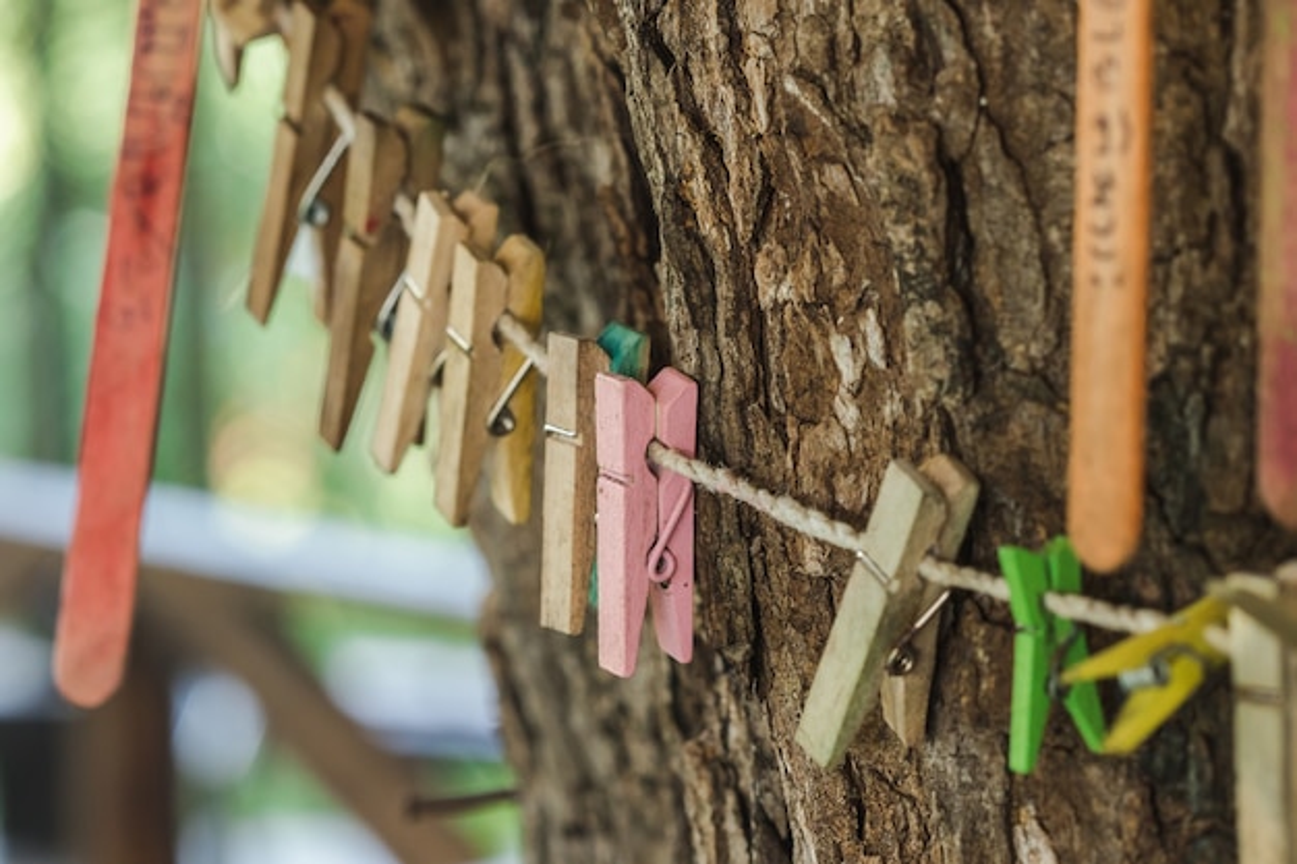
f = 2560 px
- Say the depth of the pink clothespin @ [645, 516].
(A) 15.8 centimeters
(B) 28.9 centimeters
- (B) 28.9 centimeters
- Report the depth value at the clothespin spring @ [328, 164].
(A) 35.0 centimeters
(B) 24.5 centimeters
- (A) 35.0 centimeters
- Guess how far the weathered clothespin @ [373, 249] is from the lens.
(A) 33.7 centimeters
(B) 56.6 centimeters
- (A) 33.7 centimeters
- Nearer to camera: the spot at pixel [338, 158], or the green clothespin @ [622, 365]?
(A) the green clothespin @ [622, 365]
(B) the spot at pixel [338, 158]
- (A) the green clothespin @ [622, 365]
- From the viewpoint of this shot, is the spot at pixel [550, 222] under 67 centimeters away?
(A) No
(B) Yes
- (B) Yes
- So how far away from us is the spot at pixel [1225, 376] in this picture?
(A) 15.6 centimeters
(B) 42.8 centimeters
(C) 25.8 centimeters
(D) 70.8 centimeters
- (C) 25.8 centimeters
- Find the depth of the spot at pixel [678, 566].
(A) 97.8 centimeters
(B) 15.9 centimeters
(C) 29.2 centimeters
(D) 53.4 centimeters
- (C) 29.2 centimeters
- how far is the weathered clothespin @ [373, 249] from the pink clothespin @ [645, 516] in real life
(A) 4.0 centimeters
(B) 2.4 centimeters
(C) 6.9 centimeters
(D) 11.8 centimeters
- (C) 6.9 centimeters
